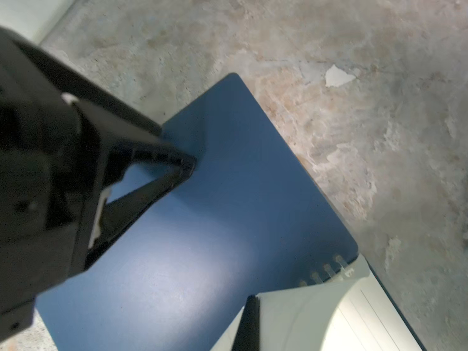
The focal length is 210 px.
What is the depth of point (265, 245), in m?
0.15
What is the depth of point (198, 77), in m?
0.16
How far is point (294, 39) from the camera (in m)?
0.16
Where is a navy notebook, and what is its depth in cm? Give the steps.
Position in the image: (239, 235)
Endpoints: (52, 336), (298, 162)
Apparent size = sqrt((298 - 52)^2 + (336 - 162)^2) = 301 px
Real size: about 21.1 cm
Depth = focal length * real size / apparent size = 210 * 21.1 / 301 = 14.7 cm
